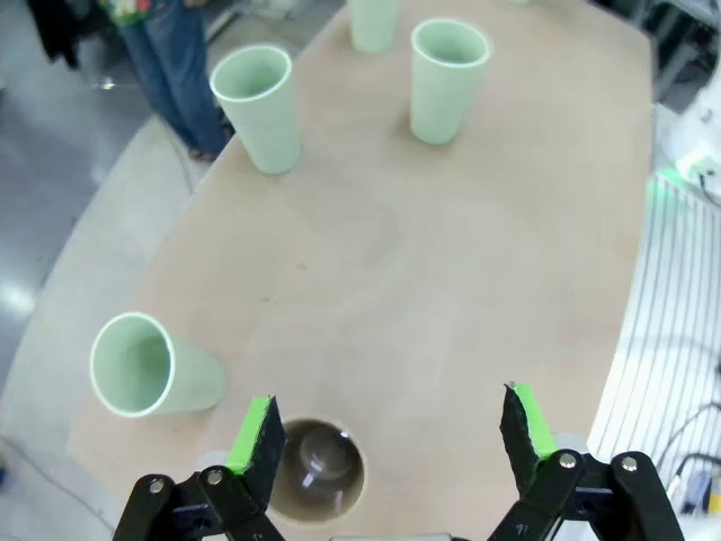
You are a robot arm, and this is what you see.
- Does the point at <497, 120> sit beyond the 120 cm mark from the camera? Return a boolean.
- false
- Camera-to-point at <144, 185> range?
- 160.2 cm
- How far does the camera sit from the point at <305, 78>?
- 58.7 cm
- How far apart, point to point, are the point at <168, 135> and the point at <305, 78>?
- 141.5 cm
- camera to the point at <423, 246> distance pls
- 49.7 cm
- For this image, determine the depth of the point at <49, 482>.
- 117.0 cm
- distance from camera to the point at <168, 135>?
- 168.8 cm
